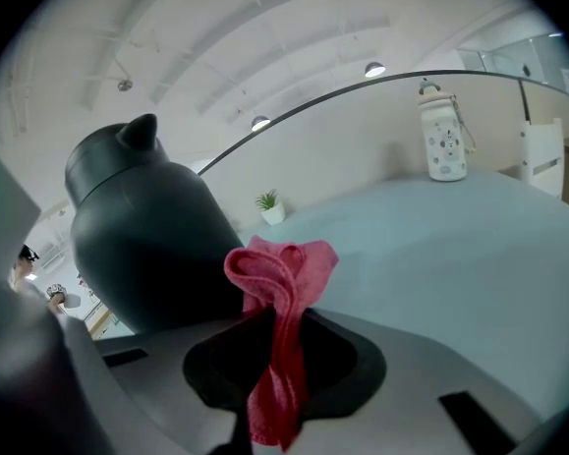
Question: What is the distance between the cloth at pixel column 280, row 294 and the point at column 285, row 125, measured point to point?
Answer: In the real scene, the cloth at pixel column 280, row 294 and the point at column 285, row 125 are separated by 0.383m, point to point.

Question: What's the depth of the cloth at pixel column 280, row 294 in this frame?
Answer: The distance from the camera to the cloth at pixel column 280, row 294 comes out to 0.092m.

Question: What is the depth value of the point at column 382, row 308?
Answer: The distance from the camera to the point at column 382, row 308 is 0.100m.

